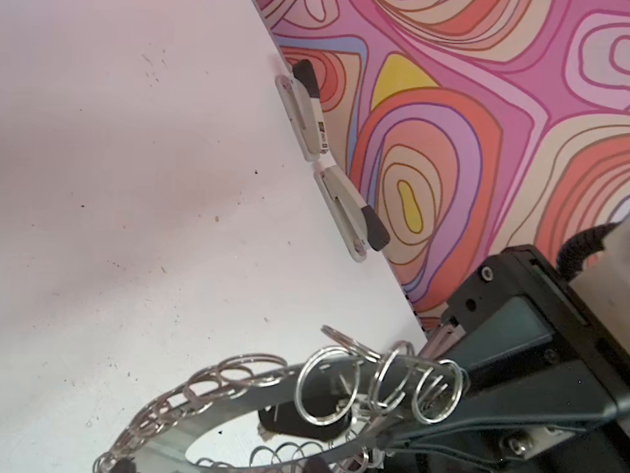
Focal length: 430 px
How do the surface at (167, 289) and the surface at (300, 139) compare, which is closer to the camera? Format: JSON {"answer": "surface at (167, 289)"}
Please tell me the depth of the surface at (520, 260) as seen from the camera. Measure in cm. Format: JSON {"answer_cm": 22}
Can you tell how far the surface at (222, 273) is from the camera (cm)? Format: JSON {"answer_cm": 52}
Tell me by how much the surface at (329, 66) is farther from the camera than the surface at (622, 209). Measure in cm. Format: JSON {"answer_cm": 16}
